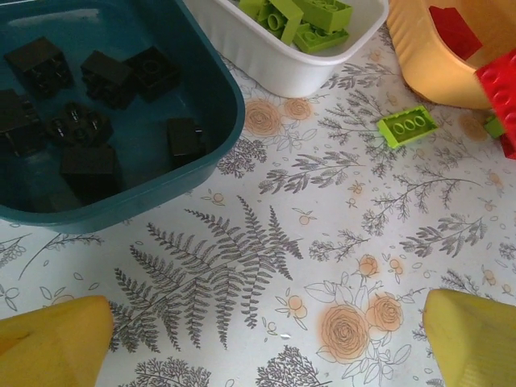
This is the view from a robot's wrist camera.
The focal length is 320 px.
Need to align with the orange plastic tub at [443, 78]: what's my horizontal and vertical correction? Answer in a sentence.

The move is 18.6 cm to the right and 3.9 cm up.

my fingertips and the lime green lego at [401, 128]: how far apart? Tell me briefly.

About 28.4 cm from the lime green lego at [401, 128].

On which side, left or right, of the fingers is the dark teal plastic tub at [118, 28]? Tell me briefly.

Left, that's it.

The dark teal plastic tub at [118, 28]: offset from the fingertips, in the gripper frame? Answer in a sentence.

In the tool frame, the offset from the fingertips to the dark teal plastic tub at [118, 28] is 13.3 cm to the left, 8.4 cm up and 25.3 cm forward.

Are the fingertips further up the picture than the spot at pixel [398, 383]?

Yes.

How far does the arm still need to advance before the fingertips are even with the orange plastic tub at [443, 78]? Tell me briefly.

The orange plastic tub at [443, 78]: 27.2 cm.

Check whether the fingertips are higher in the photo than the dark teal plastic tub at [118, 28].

No.

